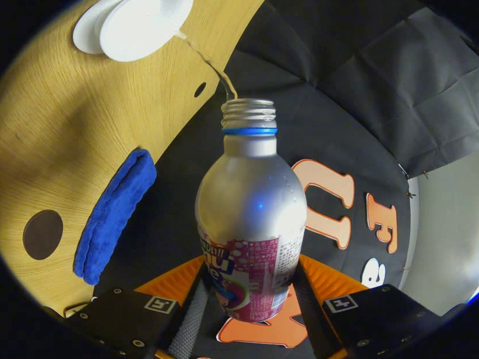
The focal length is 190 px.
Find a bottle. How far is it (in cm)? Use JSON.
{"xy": [251, 215], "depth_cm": 8.0}
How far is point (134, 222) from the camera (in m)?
0.397
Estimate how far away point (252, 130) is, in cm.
8.6
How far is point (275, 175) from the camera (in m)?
0.087
